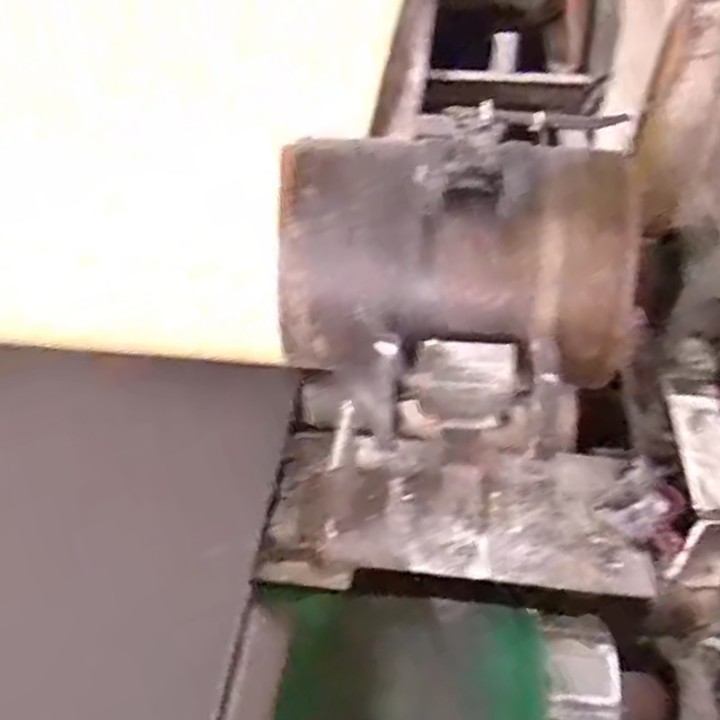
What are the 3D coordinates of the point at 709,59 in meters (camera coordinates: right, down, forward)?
(0.344, -0.297, 0.730)

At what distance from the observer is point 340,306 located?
2.257 feet

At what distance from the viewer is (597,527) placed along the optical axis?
2.247 feet

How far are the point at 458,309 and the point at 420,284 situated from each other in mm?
41

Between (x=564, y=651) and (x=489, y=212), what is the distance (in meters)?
0.378

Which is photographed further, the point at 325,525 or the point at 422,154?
the point at 325,525

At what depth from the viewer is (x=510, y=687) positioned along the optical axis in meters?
0.590

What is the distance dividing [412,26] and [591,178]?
3.458 feet

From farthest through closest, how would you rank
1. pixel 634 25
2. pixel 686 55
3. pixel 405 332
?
pixel 634 25 → pixel 686 55 → pixel 405 332

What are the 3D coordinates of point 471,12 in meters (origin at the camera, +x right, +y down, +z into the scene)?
(0.317, -0.989, 2.109)

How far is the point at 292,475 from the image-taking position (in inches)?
29.33

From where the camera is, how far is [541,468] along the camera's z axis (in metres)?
0.754

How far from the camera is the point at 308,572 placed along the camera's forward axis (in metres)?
0.680

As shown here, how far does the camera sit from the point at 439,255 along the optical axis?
644 millimetres

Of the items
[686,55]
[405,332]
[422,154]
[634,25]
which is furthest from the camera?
[634,25]

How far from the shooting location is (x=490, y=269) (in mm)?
642

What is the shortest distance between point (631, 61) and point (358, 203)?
889mm

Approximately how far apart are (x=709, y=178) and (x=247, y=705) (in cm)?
67.0

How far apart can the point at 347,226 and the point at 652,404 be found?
376 mm

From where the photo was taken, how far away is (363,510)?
722 mm

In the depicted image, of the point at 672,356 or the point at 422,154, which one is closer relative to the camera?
the point at 422,154

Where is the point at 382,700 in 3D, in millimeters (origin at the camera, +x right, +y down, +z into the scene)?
(18, 272, 592)

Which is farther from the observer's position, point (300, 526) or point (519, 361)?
point (300, 526)
